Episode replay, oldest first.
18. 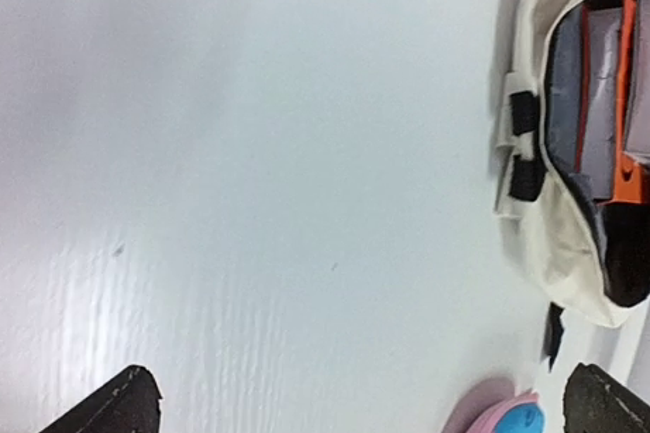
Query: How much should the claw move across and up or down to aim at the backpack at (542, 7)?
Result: right by 0.117 metres and up by 0.046 metres
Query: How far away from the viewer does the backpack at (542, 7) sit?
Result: 0.301 metres
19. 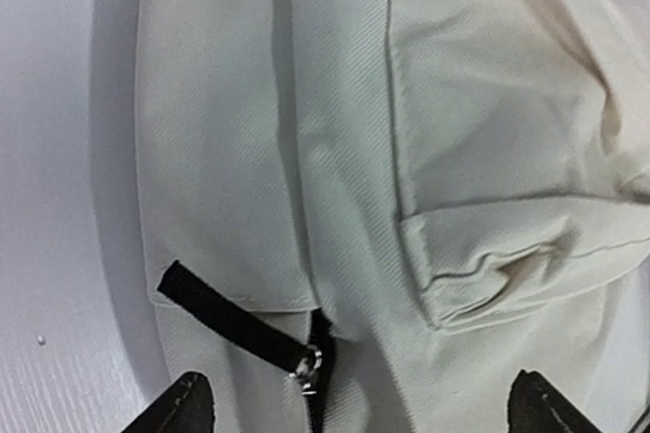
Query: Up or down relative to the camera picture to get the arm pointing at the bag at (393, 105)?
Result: up
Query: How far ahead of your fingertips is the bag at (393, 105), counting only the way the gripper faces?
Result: 0.070 metres
